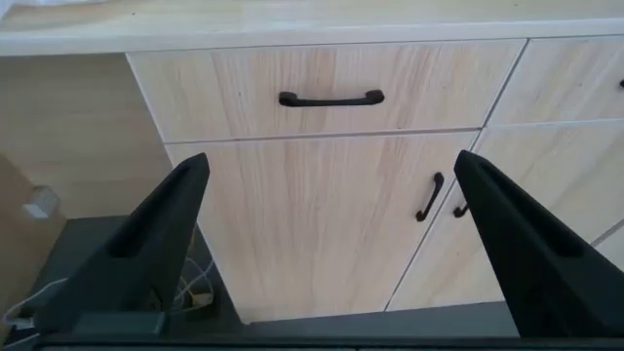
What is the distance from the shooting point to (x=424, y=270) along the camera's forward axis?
952 mm

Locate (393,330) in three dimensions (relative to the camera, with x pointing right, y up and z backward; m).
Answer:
(0.284, -0.538, -1.100)

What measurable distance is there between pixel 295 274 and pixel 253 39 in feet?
2.150

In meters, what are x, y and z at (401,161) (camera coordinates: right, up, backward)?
(0.151, 0.022, -0.538)

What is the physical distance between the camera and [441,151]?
0.532m

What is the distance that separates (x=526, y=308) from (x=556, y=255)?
0.059 feet

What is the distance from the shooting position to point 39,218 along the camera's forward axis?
3.847 feet

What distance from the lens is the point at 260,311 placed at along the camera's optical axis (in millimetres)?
1047

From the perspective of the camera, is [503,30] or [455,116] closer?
[503,30]

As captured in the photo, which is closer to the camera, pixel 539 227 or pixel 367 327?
pixel 539 227

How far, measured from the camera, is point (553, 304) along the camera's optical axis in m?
0.074

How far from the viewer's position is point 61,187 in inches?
46.49

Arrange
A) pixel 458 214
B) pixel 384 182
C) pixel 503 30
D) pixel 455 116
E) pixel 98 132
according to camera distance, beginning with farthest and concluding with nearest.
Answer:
pixel 98 132 → pixel 458 214 → pixel 384 182 → pixel 455 116 → pixel 503 30

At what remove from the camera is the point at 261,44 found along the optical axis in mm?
349

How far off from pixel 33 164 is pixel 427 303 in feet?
4.936

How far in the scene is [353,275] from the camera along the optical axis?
90.9 cm

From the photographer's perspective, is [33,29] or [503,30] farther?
[503,30]

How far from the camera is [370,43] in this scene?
366mm

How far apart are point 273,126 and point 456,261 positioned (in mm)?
758

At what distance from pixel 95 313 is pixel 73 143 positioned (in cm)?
121.5

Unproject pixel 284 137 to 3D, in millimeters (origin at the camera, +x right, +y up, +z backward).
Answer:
(-39, 52, -460)

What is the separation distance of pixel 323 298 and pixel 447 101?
78.6cm

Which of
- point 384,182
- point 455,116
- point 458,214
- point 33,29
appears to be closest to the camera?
point 33,29
